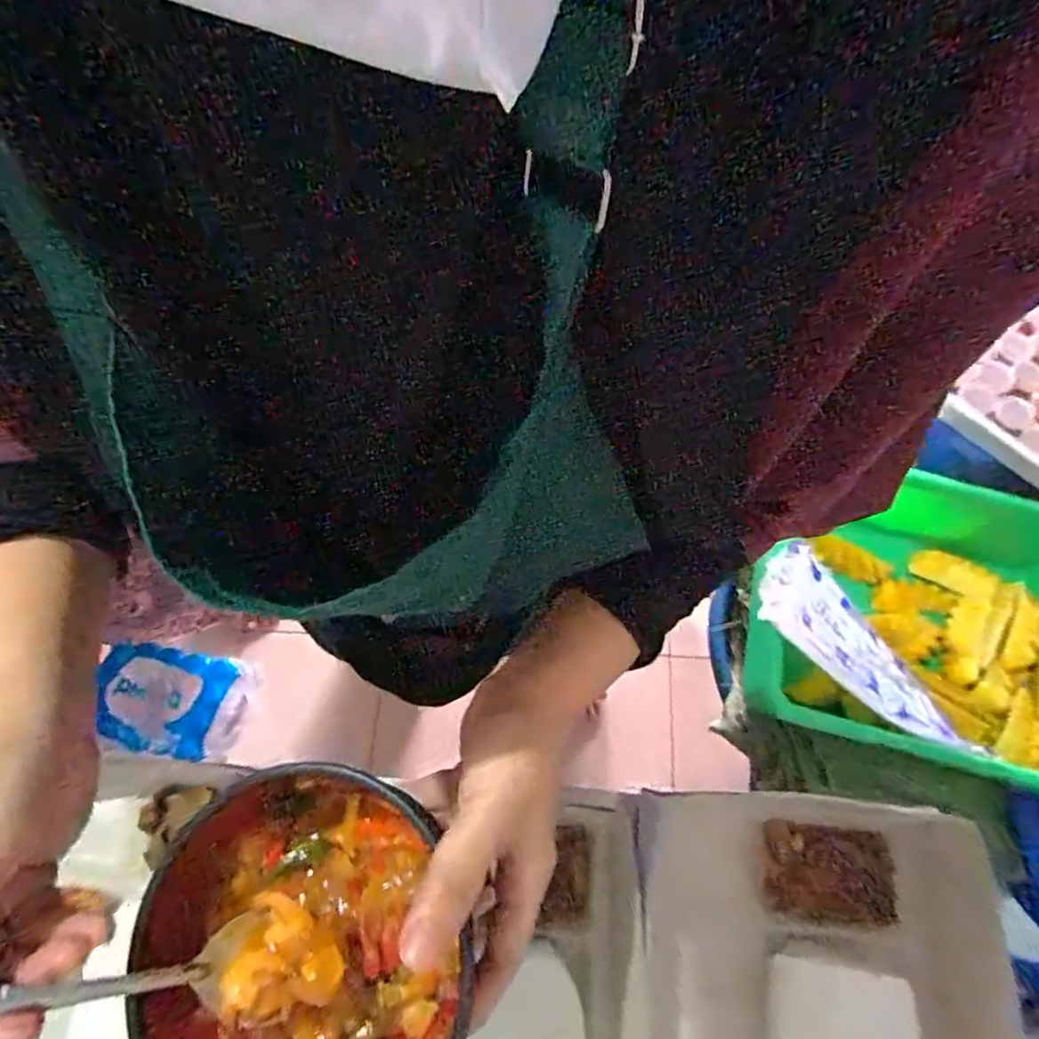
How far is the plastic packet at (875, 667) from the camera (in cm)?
58.0
